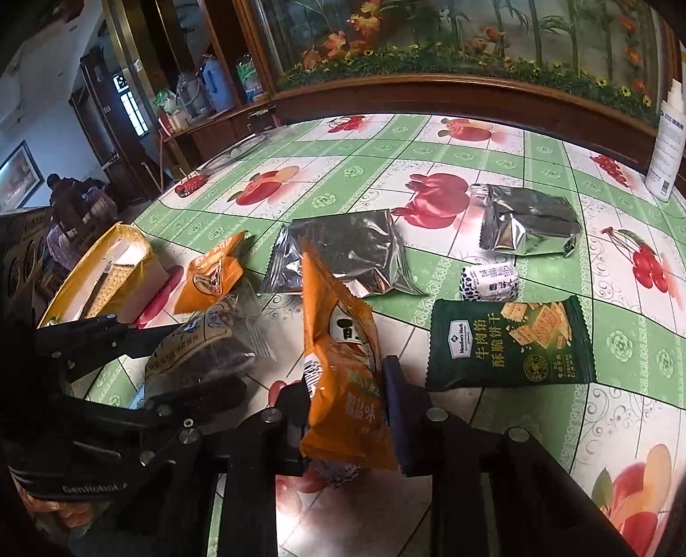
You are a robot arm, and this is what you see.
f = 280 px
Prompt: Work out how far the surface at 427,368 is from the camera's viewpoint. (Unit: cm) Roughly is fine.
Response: approx. 13 cm

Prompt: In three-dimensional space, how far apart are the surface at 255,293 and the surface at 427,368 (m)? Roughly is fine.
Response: approx. 0.13 m

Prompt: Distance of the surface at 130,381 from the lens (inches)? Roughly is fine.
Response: approx. 6 in

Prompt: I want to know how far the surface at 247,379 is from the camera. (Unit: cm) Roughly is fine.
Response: approx. 14 cm

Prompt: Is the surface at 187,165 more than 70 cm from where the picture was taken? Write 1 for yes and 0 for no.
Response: 1

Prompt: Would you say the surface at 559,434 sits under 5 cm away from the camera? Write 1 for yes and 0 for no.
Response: 0

